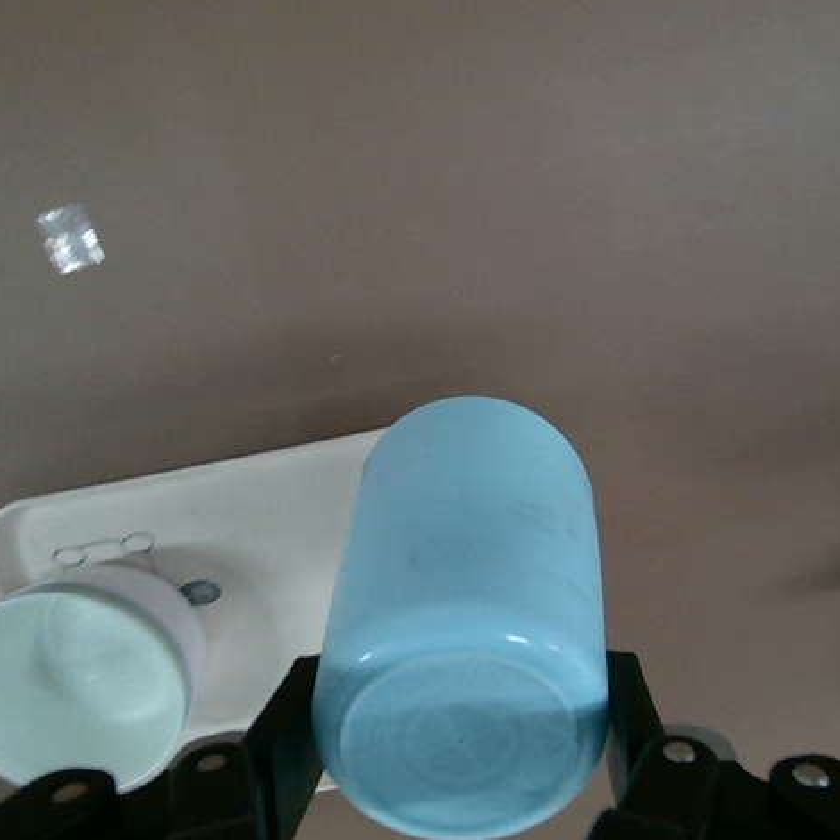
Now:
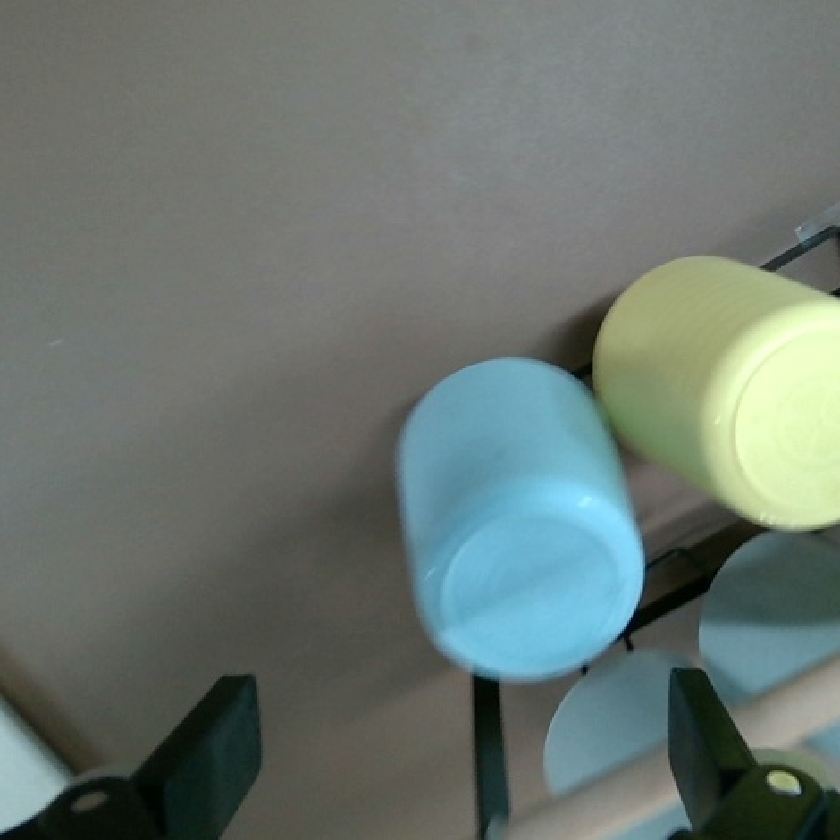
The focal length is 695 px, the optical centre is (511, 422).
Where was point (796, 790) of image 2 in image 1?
on the gripper
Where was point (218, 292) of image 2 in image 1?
out of view
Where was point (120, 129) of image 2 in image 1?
[835, 81]
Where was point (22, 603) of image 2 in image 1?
[569, 422]
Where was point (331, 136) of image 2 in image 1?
out of view
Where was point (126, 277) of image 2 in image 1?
[780, 194]
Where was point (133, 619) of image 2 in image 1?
[643, 464]
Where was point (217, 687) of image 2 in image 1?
on the gripper
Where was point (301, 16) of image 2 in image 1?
out of view
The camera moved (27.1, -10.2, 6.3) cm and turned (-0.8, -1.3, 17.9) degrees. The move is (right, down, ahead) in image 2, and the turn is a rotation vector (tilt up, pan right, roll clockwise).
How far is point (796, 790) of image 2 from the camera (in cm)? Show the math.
Match in image 1: it moves with the camera, so can't triangulate
Estimated depth ~ 10.2 cm
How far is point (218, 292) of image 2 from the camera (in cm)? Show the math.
Match in image 1: out of view, so can't triangulate
Estimated depth ~ 30.0 cm
